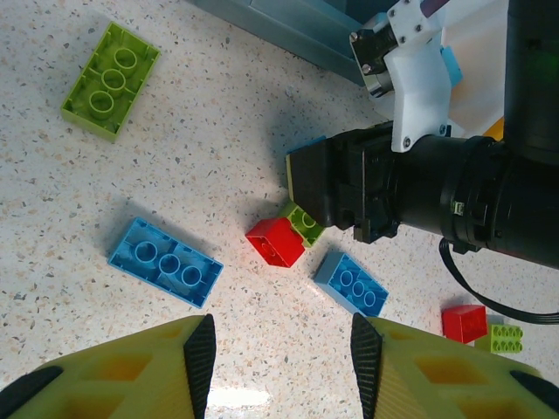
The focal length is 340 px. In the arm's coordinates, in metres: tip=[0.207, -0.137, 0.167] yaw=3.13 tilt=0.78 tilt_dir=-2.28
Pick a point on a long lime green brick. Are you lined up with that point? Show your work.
Long lime green brick: at (101, 98)
Where the gripper would land, going straight down: (166, 282)
Offset right in the image ~ -0.041 m
Offset up in the image ~ 0.110 m
Image right, in the arm's axes = (cos(yaw), sin(yaw)) = (cos(3.13), sin(3.13)) = (-1.000, 0.012)
Image up, in the arm's axes = (-sin(yaw), cos(yaw)) = (-0.012, -1.000)
Move = offset right * image right + offset up * image up = -0.041 * (-1.000, 0.012) + 0.110 * (-0.012, -1.000) = (0.040, -0.110) m
New position = tip + move = (0.207, -0.137) + (0.040, -0.110) = (0.247, -0.247) m
Length of the move = sqrt(0.040**2 + (-0.110)**2) = 0.117 m
Lined up (within 0.02 m)? 0.117 >= 0.02, so no
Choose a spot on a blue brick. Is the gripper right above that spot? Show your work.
Blue brick: at (146, 253)
Where the gripper would land, going straight down: (166, 282)
Offset right in the image ~ -0.012 m
Offset up in the image ~ 0.018 m
Image right, in the arm's axes = (cos(yaw), sin(yaw)) = (cos(3.13), sin(3.13)) = (-1.000, 0.012)
Image up, in the arm's axes = (-sin(yaw), cos(yaw)) = (-0.012, -1.000)
Move = offset right * image right + offset up * image up = -0.012 * (-1.000, 0.012) + 0.018 * (-0.012, -1.000) = (0.012, -0.018) m
New position = tip + move = (0.207, -0.137) + (0.012, -0.018) = (0.219, -0.155) m
Length of the move = sqrt(0.012**2 + (-0.018)**2) = 0.022 m
Lined up (within 0.02 m)? 0.022 >= 0.02, so no
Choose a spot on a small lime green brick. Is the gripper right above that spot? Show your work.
Small lime green brick: at (503, 338)
Where the gripper would land, going straight down: (166, 282)
Offset right in the image ~ 0.384 m
Offset up in the image ~ -0.088 m
Image right, in the arm's axes = (cos(yaw), sin(yaw)) = (cos(3.13), sin(3.13)) = (-1.000, 0.012)
Image up, in the arm's axes = (-sin(yaw), cos(yaw)) = (-0.012, -1.000)
Move = offset right * image right + offset up * image up = 0.384 * (-1.000, 0.012) + (-0.088) * (-0.012, -1.000) = (-0.383, 0.093) m
New position = tip + move = (0.207, -0.137) + (-0.383, 0.093) = (-0.176, -0.044) m
Length of the move = sqrt((-0.383)**2 + 0.093**2) = 0.394 m
Lined up (within 0.02 m)? 0.394 >= 0.02, so no
